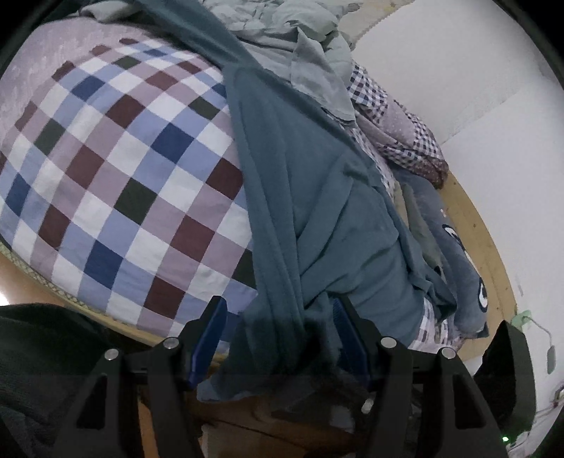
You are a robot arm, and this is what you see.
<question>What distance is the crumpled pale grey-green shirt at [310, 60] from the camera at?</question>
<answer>Depth: 41.9 cm.</answer>
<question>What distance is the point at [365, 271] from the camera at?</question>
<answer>Depth: 20.9 cm.</answer>
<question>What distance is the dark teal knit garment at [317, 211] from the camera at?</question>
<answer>Depth: 18.4 cm.</answer>
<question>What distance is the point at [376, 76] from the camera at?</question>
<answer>Depth: 97.1 cm.</answer>
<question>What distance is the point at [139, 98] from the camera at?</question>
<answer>Depth: 11.0 cm.</answer>
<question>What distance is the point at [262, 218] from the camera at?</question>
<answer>Depth: 15.2 cm.</answer>
